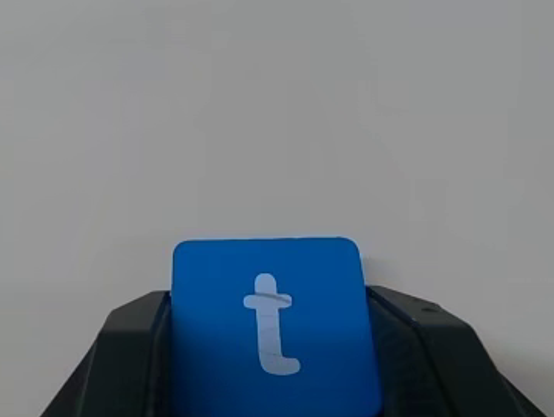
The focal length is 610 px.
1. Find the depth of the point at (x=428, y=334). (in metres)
0.077
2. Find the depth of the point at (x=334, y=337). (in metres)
0.090
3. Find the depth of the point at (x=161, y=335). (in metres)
0.078
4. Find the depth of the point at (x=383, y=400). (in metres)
0.086
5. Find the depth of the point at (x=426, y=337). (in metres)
0.077
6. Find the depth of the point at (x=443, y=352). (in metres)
0.074
